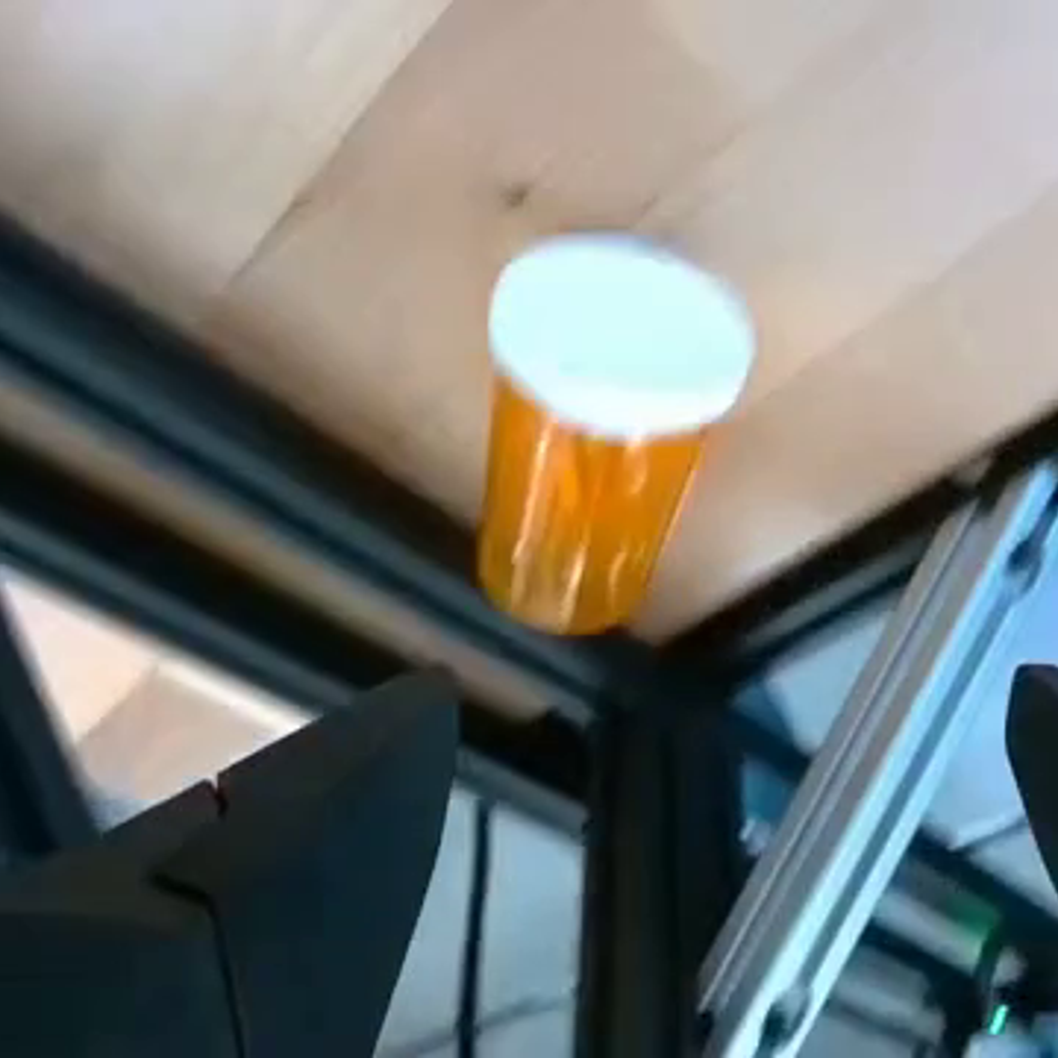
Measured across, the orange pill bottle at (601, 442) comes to 0.042 m.
